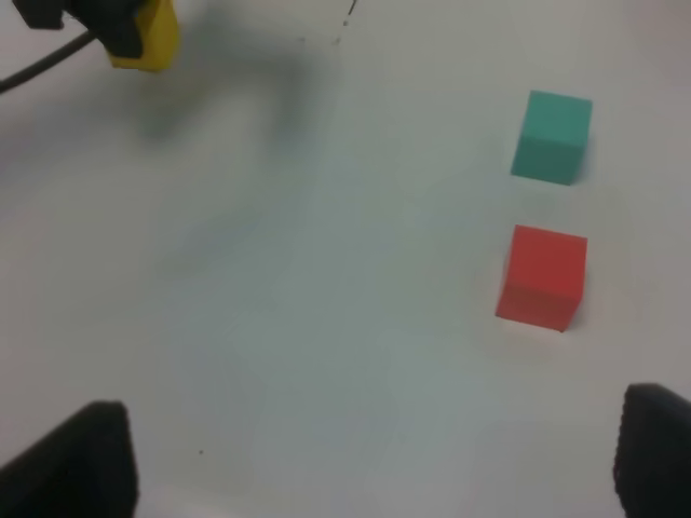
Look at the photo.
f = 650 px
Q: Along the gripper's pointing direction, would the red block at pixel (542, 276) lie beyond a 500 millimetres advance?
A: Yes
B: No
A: B
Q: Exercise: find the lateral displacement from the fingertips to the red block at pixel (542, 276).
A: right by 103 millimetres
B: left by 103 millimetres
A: A
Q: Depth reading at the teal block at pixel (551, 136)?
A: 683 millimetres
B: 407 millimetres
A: B
